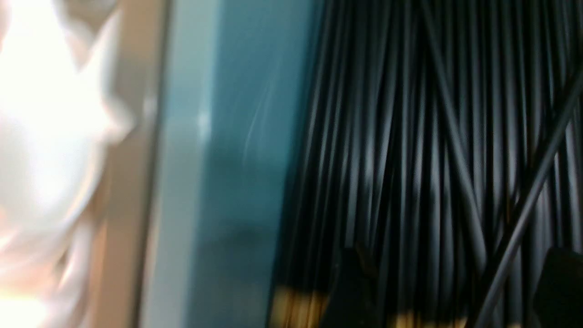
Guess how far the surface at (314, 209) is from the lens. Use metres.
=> 0.191 m
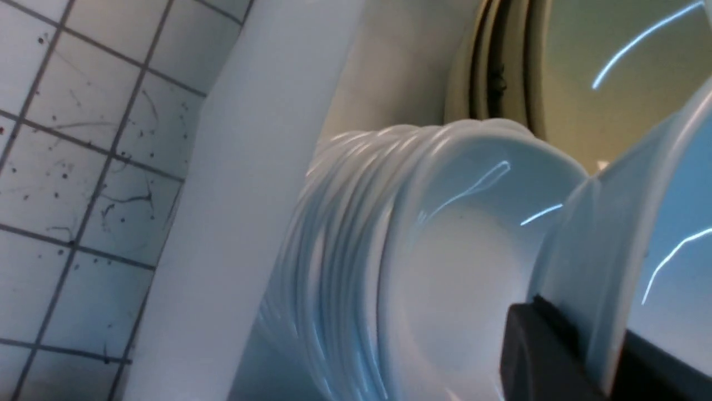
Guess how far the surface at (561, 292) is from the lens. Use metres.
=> 0.112 m
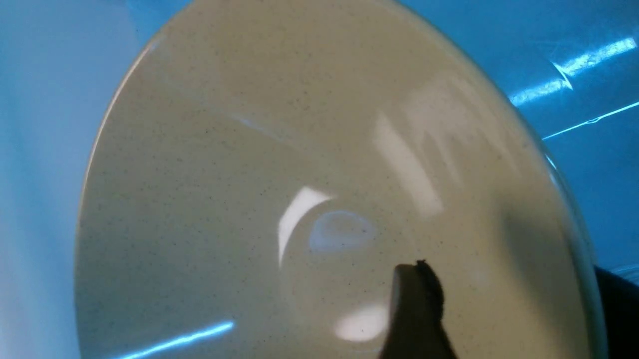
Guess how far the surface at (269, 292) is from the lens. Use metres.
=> 0.207 m
